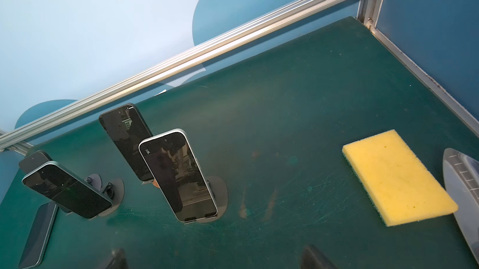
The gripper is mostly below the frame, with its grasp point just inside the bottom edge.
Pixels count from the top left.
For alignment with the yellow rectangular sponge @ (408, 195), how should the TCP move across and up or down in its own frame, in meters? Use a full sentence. The alignment correction needed for the yellow rectangular sponge @ (408, 195) in the gripper's frame is 0.251 m to the right and 0.078 m down.
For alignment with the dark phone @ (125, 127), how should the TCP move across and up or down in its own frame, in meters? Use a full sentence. Aligning the claw with the dark phone @ (125, 127) in the tool frame takes 0.140 m to the left and 0.038 m down.
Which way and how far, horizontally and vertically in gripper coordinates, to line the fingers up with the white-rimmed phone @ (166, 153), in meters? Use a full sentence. The in-plane displacement from the gripper axis to the white-rimmed phone @ (166, 153) amounts to 0.057 m to the left and 0.043 m down.
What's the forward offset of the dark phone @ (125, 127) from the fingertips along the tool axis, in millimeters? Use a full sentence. To be level with the dark phone @ (125, 127), the gripper must still advance 251 mm.
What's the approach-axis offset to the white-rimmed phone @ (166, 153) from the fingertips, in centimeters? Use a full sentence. The fingertips would come level with the white-rimmed phone @ (166, 153) after a forward move of 17.6 cm.
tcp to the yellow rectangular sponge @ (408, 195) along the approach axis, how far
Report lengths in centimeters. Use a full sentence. In the gripper's forward direction, the gap from the tips to the yellow rectangular sponge @ (408, 195) measures 13.0 cm.
